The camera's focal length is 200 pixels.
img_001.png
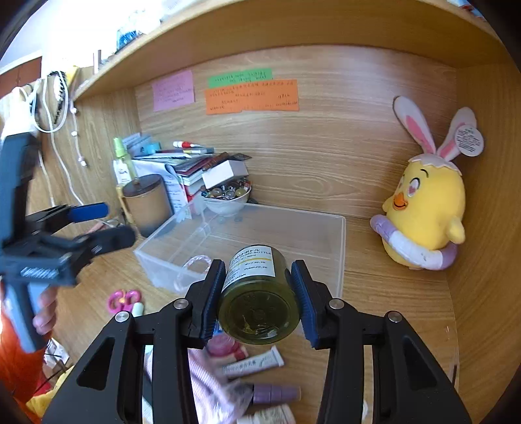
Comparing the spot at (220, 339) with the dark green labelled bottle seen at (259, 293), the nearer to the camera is the dark green labelled bottle seen at (259, 293).
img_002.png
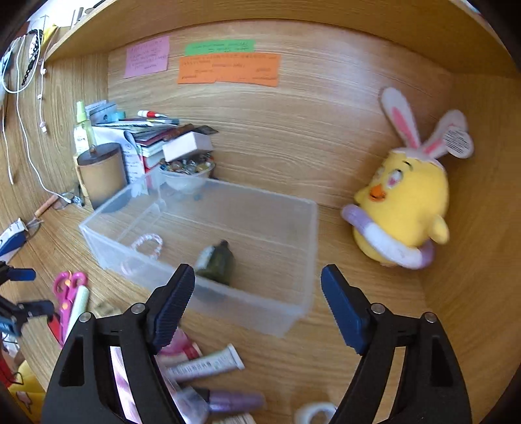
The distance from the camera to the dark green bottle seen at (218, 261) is 207 mm.
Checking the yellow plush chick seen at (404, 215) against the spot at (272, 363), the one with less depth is the spot at (272, 363).
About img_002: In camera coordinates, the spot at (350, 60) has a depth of 229 mm.
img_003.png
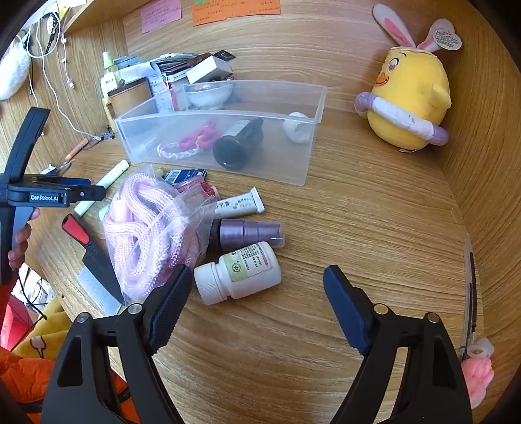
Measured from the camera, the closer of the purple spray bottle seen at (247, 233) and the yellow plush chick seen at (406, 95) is the purple spray bottle.
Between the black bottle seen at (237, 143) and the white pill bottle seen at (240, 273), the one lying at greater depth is the black bottle.
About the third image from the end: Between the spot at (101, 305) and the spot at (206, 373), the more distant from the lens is the spot at (101, 305).
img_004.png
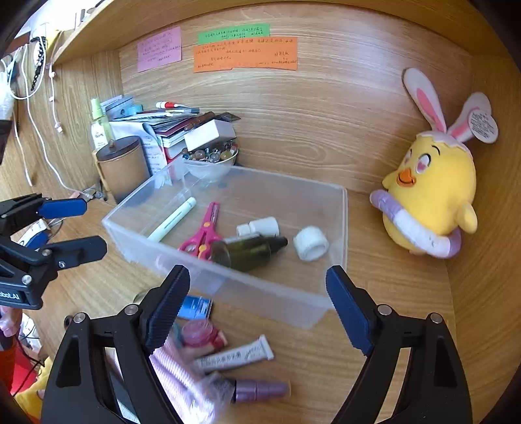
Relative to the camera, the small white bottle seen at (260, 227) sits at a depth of 249 mm.
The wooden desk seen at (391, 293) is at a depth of 195 mm.
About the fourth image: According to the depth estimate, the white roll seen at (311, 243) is 218 mm from the camera.
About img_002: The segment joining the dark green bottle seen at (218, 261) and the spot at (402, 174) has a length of 251 mm.
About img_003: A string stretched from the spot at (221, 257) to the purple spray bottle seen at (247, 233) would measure 28 mm.
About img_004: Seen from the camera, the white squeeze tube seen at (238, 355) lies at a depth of 148 mm.
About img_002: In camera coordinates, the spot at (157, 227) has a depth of 293 mm.
